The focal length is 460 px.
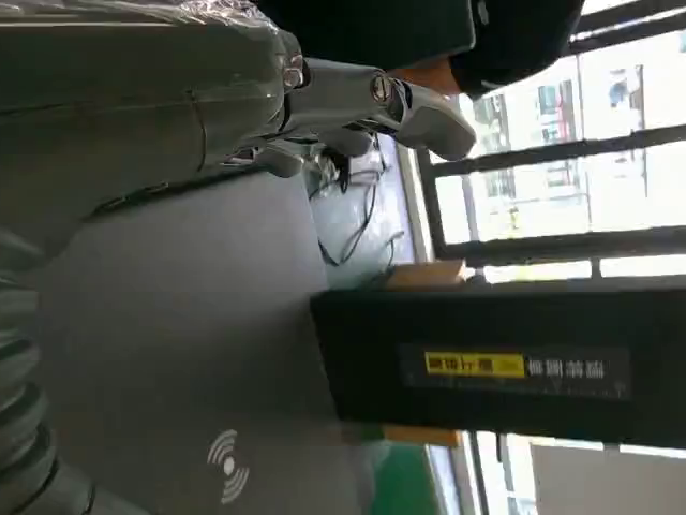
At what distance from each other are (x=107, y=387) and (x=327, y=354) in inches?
9.70

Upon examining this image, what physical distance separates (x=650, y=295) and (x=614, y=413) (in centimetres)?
10.5

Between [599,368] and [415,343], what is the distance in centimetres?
15.6

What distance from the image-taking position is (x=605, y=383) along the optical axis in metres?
0.355

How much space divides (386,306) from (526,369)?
0.135 meters

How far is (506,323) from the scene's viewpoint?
381mm

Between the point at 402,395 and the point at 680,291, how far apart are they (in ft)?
0.835

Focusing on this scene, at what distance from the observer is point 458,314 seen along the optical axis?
15.74 inches

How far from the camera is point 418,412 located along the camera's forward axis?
45.0 cm

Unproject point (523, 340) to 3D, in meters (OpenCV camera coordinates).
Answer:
(0.151, 0.070, 0.378)

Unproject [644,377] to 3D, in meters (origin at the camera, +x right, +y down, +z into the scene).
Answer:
(0.231, 0.092, 0.339)

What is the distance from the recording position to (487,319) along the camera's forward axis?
38.8cm

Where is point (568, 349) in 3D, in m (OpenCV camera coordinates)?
(0.182, 0.074, 0.361)

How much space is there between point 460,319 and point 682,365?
0.547 ft

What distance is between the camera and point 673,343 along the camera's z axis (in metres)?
0.323

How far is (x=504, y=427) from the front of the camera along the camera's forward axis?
410 mm

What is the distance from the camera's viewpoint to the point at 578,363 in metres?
0.361

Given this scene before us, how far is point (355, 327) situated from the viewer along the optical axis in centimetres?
45.9
